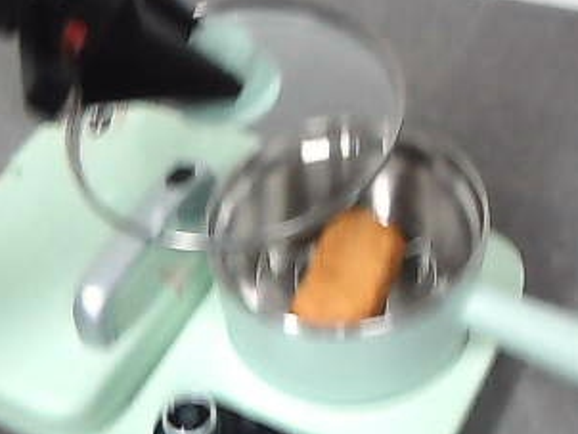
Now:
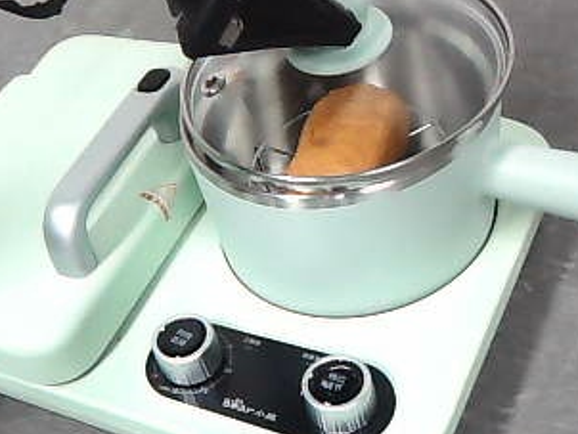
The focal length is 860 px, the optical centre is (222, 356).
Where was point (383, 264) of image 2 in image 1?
[371, 372]
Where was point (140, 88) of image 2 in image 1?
[167, 176]
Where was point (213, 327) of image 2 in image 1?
[215, 408]
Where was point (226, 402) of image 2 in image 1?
out of view
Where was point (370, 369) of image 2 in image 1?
out of view
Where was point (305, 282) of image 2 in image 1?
[301, 376]
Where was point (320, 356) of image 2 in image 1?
out of view
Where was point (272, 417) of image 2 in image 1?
out of view
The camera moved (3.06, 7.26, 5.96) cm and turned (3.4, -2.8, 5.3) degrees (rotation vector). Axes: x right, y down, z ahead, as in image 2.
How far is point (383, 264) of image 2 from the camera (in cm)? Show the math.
In image 1: (371, 372)
Lens distortion: small
Corrected for the turn = (371, 372) rotated by (-3.4, 2.8, -5.3) degrees = (418, 408)
Shift in y = 408 - 264 = 144 px
Pixels from centre = 408 - 356 = 52 px
Depth = (focal length · move down - pixels from centre · move ahead) / shift = (860 · 7.26 - 52 · 5.96) / 144 = (6243.6 - 309.92) / 144 = 5933.68 / 144 = 41.2 cm
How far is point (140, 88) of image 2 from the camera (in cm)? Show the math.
In image 1: (167, 176)
Lens distortion: small
Corrected for the turn = (167, 176) rotated by (-3.4, 2.8, -5.3) degrees = (196, 233)
Shift in y = 233 - 88 = 145 px
Pixels from centre = 233 - 356 = -123 px
Depth = (focal length · move down - pixels from centre · move ahead) / shift = (860 · 7.26 - (-123) · 5.96) / 145 = (6243.6 - (-733.08)) / 145 = 6976.68 / 145 = 48.1 cm
